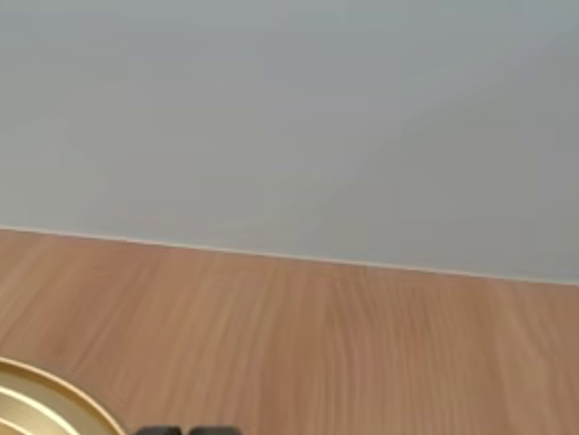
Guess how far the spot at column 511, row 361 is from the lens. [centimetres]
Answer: About 41.6 cm.
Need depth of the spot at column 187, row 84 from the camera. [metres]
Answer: About 0.463 m.
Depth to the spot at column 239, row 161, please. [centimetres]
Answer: About 48.0 cm.
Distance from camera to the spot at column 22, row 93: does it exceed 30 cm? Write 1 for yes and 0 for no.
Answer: 1
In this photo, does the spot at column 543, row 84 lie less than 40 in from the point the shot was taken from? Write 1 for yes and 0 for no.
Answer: 1
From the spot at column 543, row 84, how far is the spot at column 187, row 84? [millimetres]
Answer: About 190 mm.
